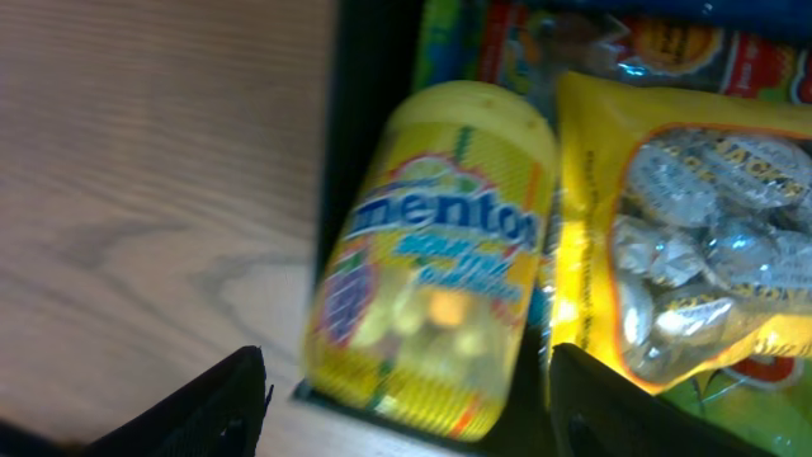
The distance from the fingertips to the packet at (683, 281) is 8.1 cm.
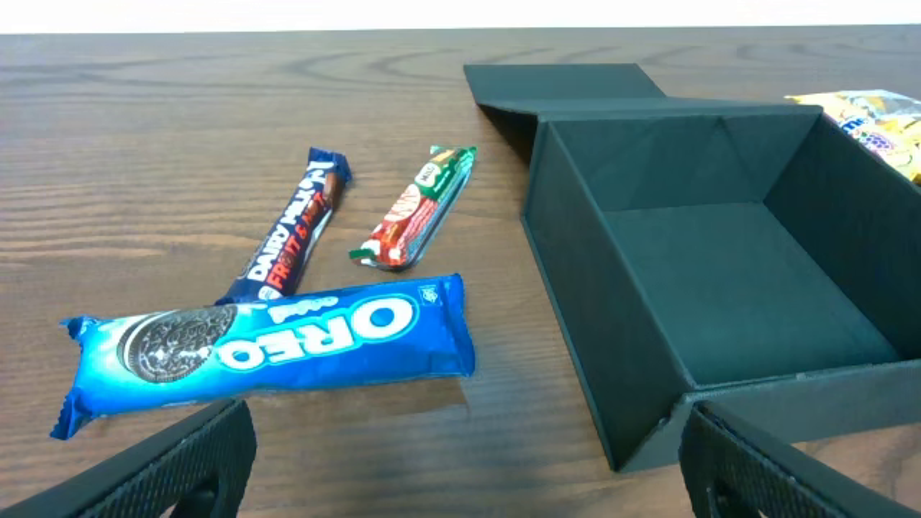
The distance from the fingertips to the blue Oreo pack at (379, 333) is 13.2 cm.
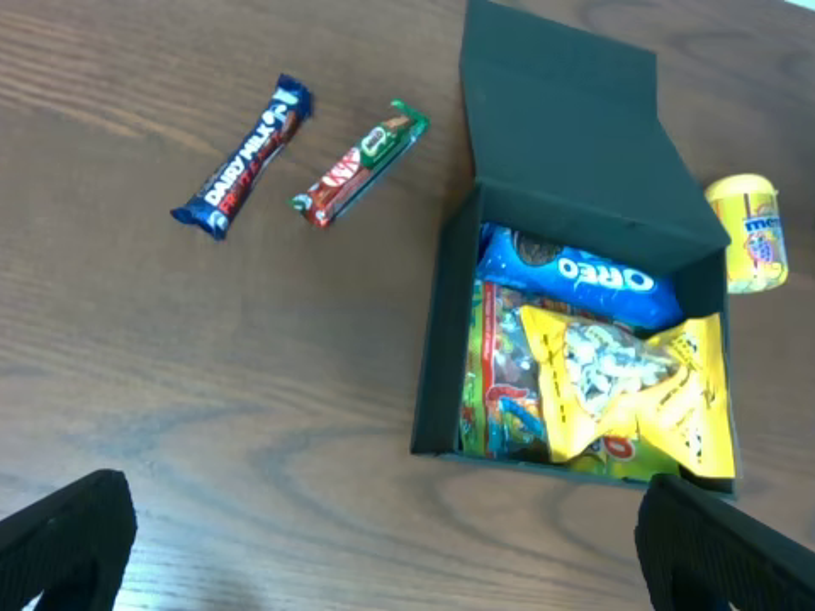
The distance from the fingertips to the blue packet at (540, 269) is 33.4 cm.
